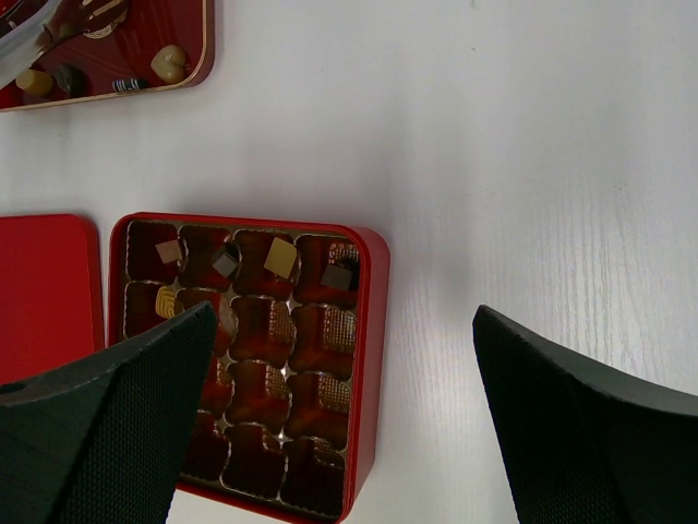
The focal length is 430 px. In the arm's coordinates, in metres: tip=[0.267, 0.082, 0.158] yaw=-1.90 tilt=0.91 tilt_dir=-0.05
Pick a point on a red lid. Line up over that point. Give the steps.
Red lid: at (51, 326)
Going straight down, the gripper lands at: (416, 286)
Gap right in the picture ≈ -0.324 m
Gap up in the picture ≈ -0.046 m
Picture right, in the arm's axes = (cos(yaw), sin(yaw)) = (cos(-1.90), sin(-1.90)) = (-0.323, -0.946)
Picture up, in the arm's axes = (-sin(yaw), cos(yaw)) = (0.946, -0.323)
Move = gap right * picture right + gap up * picture up = -0.324 * (-0.323, -0.946) + (-0.046) * (0.946, -0.323) = (0.061, 0.321) m
Target = tip + move = (0.267, 0.082) + (0.061, 0.321) = (0.328, 0.403) m
Length of the move = sqrt(0.061^2 + 0.321^2) = 0.327 m
Lined up to begin with (within 0.02 m)? 0.327 >= 0.02, so no
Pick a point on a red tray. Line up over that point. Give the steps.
Red tray: at (156, 24)
Going straight down, the gripper lands at: (416, 286)
Gap right in the picture ≈ -0.207 m
Gap up in the picture ≈ 0.202 m
Picture right, in the arm's axes = (cos(yaw), sin(yaw)) = (cos(-1.90), sin(-1.90)) = (-0.323, -0.946)
Picture up, in the arm's axes = (-sin(yaw), cos(yaw)) = (0.946, -0.323)
Move = gap right * picture right + gap up * picture up = -0.207 * (-0.323, -0.946) + 0.202 * (0.946, -0.323) = (0.258, 0.131) m
Target = tip + move = (0.267, 0.082) + (0.258, 0.131) = (0.525, 0.213) m
Length of the move = sqrt(0.258^2 + 0.131^2) = 0.289 m
Lined up to begin with (within 0.02 m)? 0.289 >= 0.02, so no
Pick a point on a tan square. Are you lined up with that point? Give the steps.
Tan square: at (281, 255)
Going straight down, the gripper lands at: (416, 286)
Gap right in the picture ≈ -0.088 m
Gap up in the picture ≈ 0.020 m
Picture right, in the arm's axes = (cos(yaw), sin(yaw)) = (cos(-1.90), sin(-1.90)) = (-0.323, -0.946)
Picture up, in the arm's axes = (-sin(yaw), cos(yaw)) = (0.946, -0.323)
Move = gap right * picture right + gap up * picture up = -0.088 * (-0.323, -0.946) + 0.020 * (0.946, -0.323) = (0.047, 0.077) m
Target = tip + move = (0.267, 0.082) + (0.047, 0.077) = (0.314, 0.159) m
Length of the move = sqrt(0.047^2 + 0.077^2) = 0.090 m
Lined up (within 0.02 m)? 0.090 >= 0.02, so no
